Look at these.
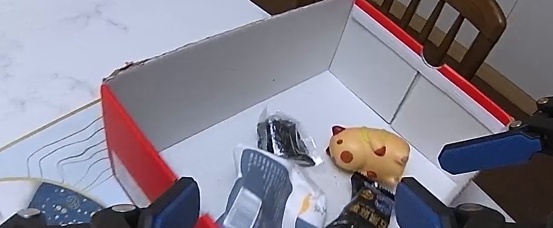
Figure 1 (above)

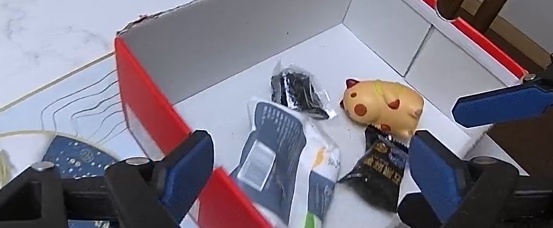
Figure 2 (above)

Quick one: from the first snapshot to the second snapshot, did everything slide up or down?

up

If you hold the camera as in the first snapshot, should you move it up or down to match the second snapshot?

down

